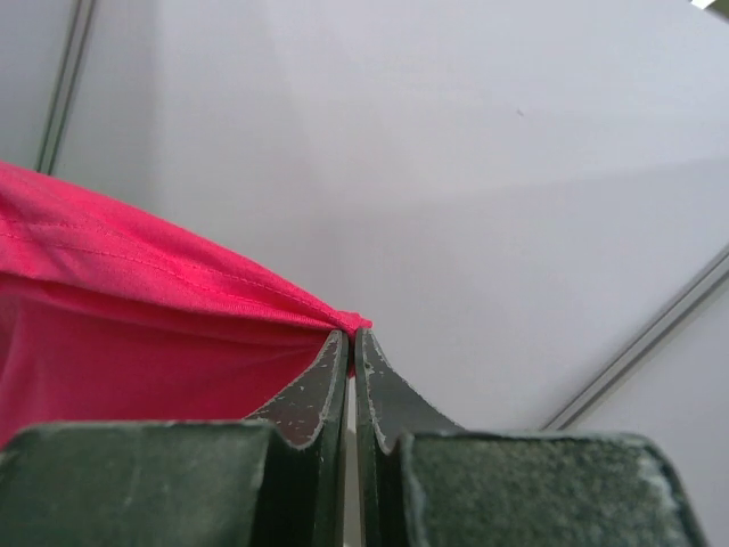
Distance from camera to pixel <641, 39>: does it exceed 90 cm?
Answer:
nope
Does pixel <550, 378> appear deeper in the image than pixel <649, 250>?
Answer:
yep
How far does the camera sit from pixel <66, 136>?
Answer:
98.4 cm
